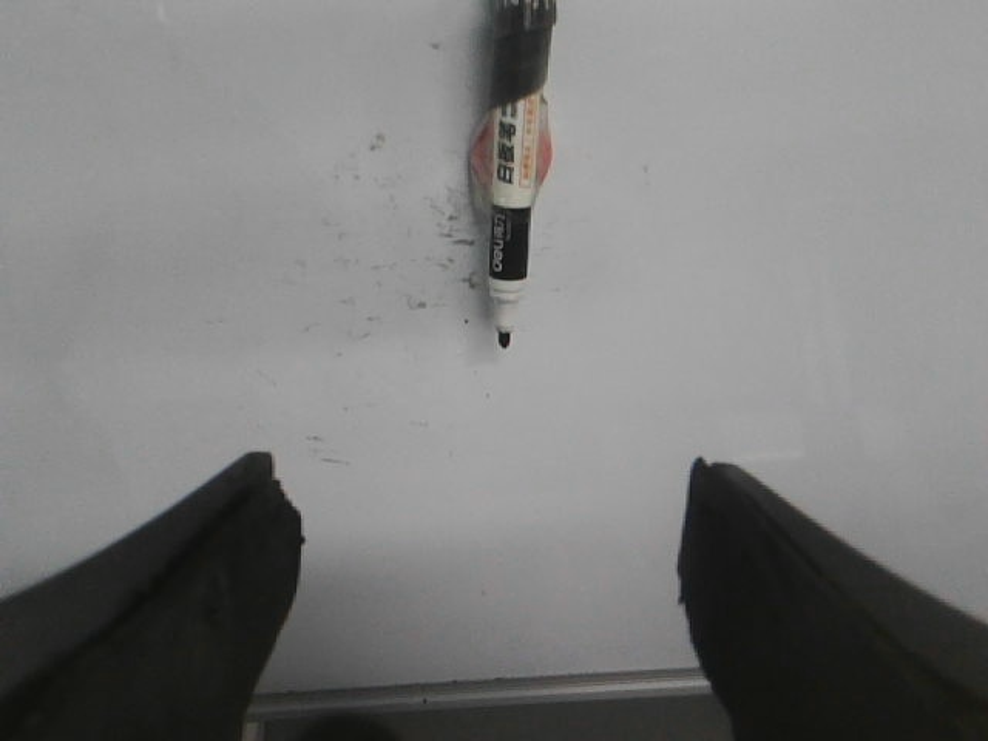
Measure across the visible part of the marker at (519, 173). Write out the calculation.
Real size ≈ 1.7 cm
Opposite edges: (491, 172), (540, 174)
Size in the image = √((540 - 491)² + (174 - 172)²) = 49 px
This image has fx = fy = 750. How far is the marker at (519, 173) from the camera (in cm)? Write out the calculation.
Depth = focal length · real size / size in the image = 750 · 1.7 / 49 = 26.0 cm
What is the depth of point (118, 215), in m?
0.295
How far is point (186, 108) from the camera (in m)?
0.279
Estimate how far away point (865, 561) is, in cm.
8.1
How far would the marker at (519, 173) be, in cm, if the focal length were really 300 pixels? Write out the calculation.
Depth = focal length · real size / size in the image = 300 · 1.7 / 49 = 10.4 cm
